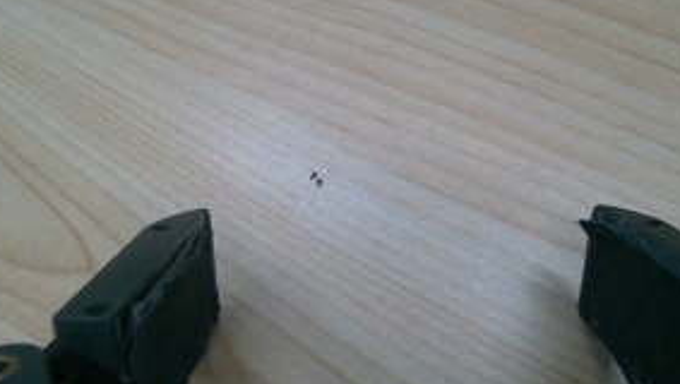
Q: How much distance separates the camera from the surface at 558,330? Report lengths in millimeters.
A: 99 millimeters
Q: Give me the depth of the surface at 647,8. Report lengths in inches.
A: 6 inches
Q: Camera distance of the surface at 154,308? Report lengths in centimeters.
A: 7 centimeters
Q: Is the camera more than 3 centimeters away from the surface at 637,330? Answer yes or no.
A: yes
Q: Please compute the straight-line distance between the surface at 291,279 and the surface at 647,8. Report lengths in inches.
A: 5 inches
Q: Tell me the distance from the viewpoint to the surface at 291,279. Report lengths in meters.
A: 0.11 meters
